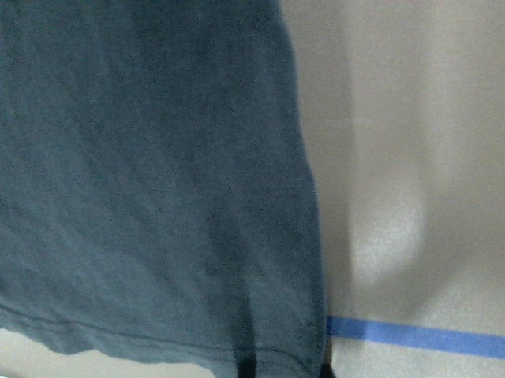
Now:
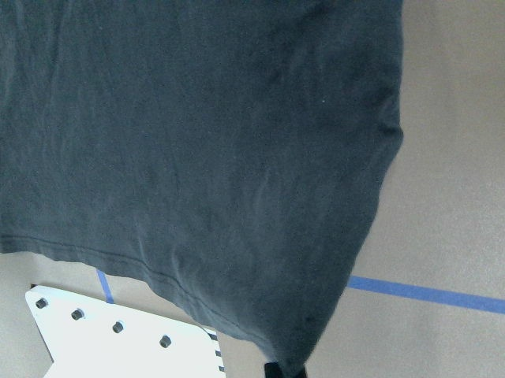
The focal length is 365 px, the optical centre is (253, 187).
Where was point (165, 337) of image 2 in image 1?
out of view
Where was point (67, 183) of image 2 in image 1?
out of view
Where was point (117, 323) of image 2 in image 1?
out of view
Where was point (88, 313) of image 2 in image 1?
out of view
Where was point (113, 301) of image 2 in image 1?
out of view
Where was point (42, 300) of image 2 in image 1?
out of view
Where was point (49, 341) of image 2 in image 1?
out of view
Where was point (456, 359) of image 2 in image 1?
out of view
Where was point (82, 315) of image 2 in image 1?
out of view
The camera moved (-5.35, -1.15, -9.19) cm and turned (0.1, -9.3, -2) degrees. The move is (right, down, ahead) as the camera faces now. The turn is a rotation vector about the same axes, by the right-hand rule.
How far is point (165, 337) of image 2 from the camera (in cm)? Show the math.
In image 1: out of view, so can't triangulate
Depth ≈ 34.4 cm
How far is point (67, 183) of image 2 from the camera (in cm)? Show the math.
In image 1: out of view, so can't triangulate
Depth ≈ 32.3 cm
